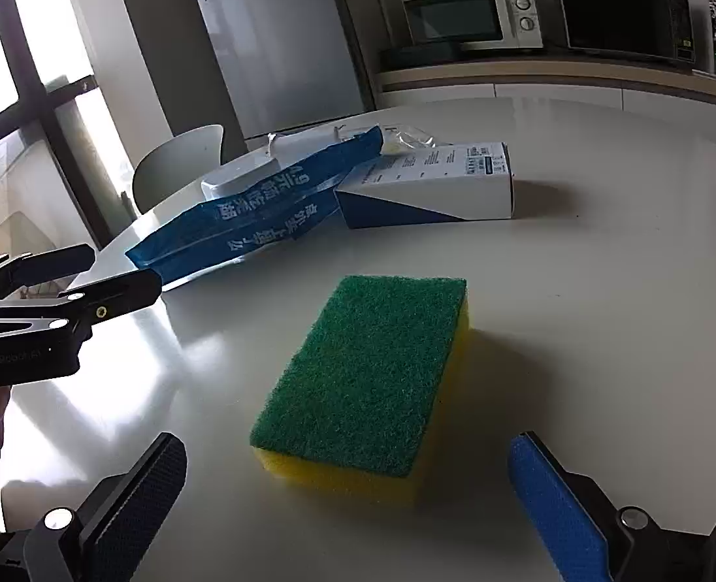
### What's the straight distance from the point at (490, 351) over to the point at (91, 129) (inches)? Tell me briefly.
Looks like 75.5 inches.

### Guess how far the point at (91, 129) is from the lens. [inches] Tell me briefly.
It's roughly 55.3 inches from the lens.

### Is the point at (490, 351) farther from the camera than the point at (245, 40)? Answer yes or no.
No.

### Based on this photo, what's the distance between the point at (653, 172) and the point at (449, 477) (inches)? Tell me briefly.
12.5 inches or so.

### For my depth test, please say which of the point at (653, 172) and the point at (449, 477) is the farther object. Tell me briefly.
The point at (653, 172) is more distant.

